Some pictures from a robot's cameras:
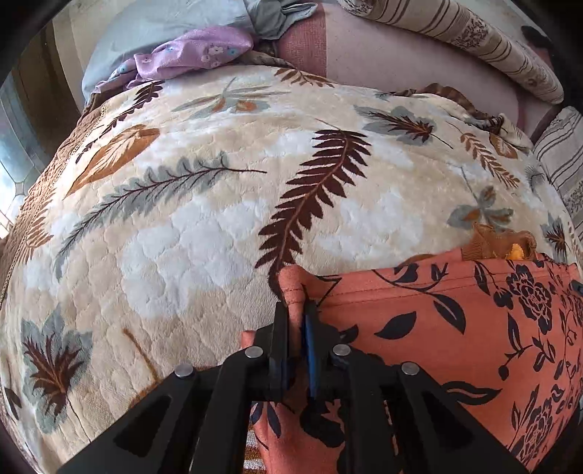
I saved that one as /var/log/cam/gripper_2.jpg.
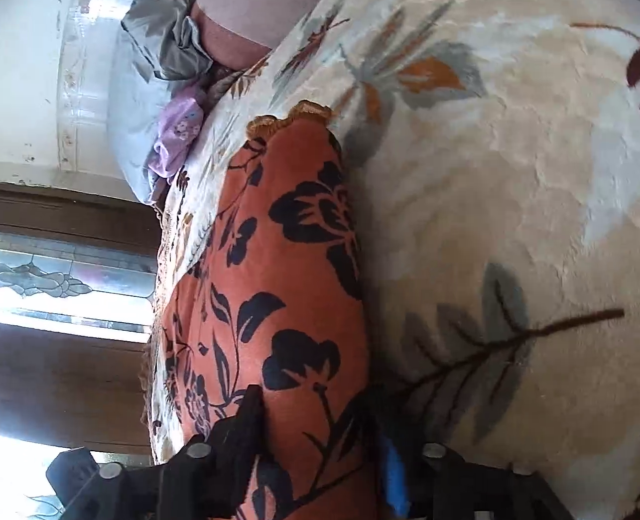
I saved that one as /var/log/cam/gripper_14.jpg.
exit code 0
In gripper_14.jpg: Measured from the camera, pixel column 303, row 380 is 10 centimeters away.
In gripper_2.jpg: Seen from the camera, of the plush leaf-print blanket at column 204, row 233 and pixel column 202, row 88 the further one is pixel column 202, row 88.
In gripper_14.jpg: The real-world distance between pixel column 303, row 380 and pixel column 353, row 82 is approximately 21 centimeters.
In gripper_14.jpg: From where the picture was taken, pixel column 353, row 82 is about 20 centimeters away.
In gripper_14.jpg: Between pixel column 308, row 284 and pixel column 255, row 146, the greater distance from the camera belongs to pixel column 255, row 146.
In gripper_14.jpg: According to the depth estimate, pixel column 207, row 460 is 7 centimeters from the camera.
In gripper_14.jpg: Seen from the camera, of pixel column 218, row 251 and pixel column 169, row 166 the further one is pixel column 169, row 166.
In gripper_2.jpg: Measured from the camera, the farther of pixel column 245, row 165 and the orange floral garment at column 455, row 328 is pixel column 245, row 165.
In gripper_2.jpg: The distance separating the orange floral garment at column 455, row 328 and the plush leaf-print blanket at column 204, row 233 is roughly 18 centimeters.
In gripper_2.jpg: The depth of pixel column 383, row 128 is 25 centimeters.
